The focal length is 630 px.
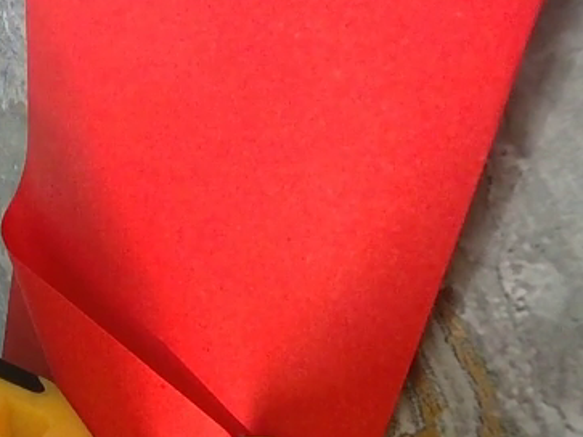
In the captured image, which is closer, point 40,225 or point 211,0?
point 211,0

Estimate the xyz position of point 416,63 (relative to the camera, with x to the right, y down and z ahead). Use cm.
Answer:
(1.4, -1.7, 7.1)

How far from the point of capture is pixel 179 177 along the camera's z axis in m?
0.097

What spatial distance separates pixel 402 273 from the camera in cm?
7.5

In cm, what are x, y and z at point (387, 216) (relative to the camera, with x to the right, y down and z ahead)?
(1.1, 0.0, 7.5)

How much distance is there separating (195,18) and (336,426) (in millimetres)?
61

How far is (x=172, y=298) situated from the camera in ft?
0.333

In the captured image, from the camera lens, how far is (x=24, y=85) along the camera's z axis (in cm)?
12.8

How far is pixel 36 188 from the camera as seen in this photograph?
4.96 inches

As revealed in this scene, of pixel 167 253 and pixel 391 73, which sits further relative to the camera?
pixel 167 253

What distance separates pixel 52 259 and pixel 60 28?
4.6 centimetres

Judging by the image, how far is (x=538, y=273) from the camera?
6.7 centimetres

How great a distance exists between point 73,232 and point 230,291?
43 mm

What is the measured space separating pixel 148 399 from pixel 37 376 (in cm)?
3.5

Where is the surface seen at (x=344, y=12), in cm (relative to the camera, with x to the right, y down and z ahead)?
(0.6, -2.4, 7.6)

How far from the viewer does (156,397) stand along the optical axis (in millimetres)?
106

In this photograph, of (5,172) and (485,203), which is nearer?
(485,203)

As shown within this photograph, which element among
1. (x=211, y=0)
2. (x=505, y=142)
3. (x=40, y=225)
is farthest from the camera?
(x=40, y=225)

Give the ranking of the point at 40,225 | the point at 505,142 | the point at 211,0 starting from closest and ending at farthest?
the point at 505,142
the point at 211,0
the point at 40,225

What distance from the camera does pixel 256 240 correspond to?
89mm

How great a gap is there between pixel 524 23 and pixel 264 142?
3.5 cm

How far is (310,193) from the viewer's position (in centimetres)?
8.2

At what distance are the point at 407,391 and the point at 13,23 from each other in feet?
0.355
